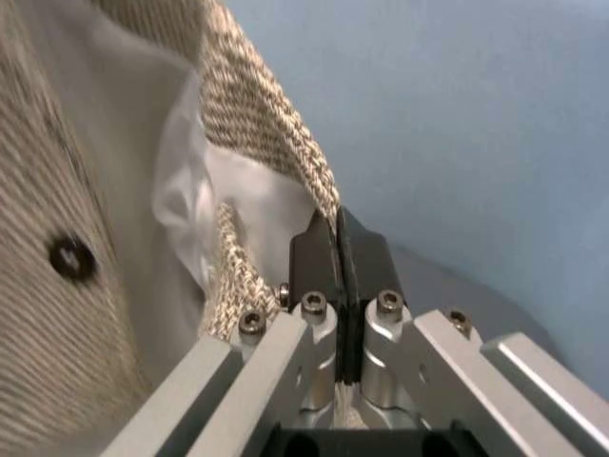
* **point <501, 53> distance from lens (centimeters):** 41.4
* **point <396, 217> z-depth (centimeters):** 56.2
* **point <474, 106> ↔ point <460, 138> distance (centimeters):** 4.0
